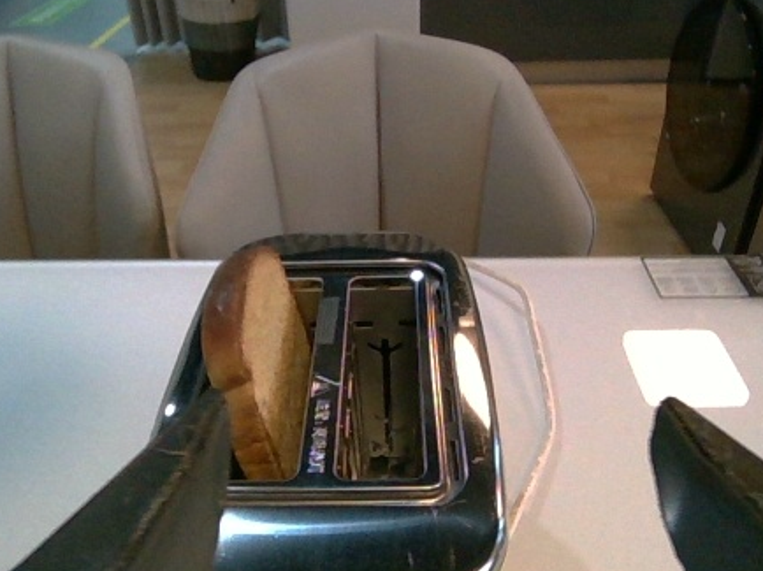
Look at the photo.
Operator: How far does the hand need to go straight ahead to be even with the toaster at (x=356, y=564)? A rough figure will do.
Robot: 88 mm
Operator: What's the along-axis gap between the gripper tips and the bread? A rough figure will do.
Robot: 185 mm
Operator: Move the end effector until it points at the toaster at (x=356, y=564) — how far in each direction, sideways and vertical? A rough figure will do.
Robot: 18 mm left, 153 mm down
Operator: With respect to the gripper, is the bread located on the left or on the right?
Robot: left
